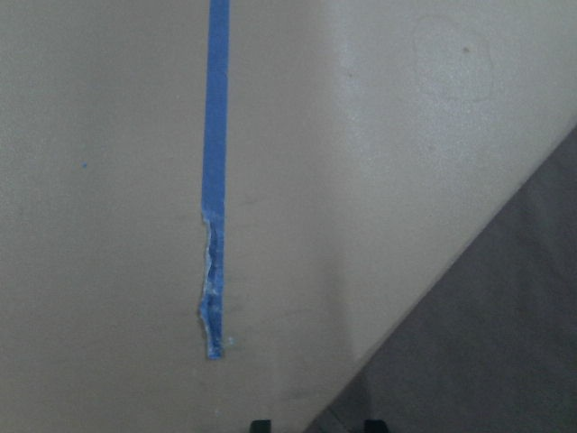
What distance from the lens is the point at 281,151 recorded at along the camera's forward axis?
0.188 metres

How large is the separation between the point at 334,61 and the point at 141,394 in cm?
16.7

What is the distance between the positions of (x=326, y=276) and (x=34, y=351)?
0.117 meters

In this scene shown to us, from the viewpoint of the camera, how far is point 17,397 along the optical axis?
0.511ft

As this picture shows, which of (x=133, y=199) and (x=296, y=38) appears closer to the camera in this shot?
(x=133, y=199)

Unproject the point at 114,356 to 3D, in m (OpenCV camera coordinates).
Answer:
(-0.067, 0.053, 0.161)

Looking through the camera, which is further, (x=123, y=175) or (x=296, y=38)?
(x=296, y=38)

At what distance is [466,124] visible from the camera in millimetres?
195

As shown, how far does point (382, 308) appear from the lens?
0.558 ft

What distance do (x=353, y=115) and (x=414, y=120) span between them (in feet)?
0.093

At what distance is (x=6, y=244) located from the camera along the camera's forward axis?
17.1cm

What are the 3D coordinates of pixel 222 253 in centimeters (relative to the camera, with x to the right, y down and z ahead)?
(-2.8, 1.4, 17.4)

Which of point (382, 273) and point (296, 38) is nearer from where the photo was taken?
point (382, 273)

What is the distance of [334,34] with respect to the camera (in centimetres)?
20.6

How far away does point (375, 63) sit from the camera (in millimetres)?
202

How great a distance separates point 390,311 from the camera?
0.558ft

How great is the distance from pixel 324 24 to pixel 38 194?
153 millimetres

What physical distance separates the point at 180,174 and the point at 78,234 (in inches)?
1.90

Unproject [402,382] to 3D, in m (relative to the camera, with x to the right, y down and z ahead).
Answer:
(0.044, 0.063, 0.162)

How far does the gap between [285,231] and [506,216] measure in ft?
0.318

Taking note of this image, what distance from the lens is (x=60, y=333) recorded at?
163mm
